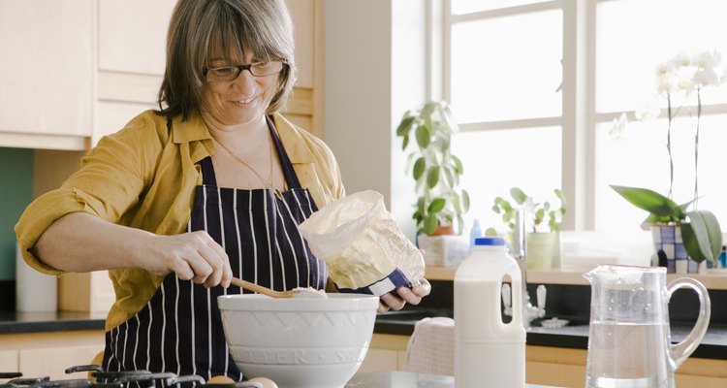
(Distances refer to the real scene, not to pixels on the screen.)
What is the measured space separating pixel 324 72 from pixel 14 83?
1386 mm

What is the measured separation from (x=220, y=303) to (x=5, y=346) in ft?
6.28

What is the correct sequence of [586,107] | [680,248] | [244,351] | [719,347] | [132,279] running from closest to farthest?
[244,351]
[132,279]
[719,347]
[680,248]
[586,107]

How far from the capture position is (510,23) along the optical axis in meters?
4.09

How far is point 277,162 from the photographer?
1902mm

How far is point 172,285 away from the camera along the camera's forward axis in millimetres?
1706

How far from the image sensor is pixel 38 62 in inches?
134

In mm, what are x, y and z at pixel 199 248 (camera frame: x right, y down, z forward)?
(-216, 72, 1394)

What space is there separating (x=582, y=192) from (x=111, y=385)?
2.87 meters

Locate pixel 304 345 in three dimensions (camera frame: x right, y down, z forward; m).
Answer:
(-0.07, 0.19, 1.35)

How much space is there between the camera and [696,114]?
353cm

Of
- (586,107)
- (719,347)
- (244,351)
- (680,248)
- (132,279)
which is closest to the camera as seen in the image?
(244,351)

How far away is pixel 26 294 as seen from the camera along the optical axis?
357 cm

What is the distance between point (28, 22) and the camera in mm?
3373

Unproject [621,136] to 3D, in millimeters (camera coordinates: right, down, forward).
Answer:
(817, -182, 3346)

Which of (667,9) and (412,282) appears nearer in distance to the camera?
(412,282)

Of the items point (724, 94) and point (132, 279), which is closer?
point (132, 279)

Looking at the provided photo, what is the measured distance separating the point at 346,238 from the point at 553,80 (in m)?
2.62

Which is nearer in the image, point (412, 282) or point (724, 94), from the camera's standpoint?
point (412, 282)

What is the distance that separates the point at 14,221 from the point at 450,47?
1.82 metres

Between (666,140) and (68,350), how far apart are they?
2069 millimetres

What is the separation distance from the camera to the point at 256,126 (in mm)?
1924

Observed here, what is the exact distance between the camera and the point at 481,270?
1.45 meters
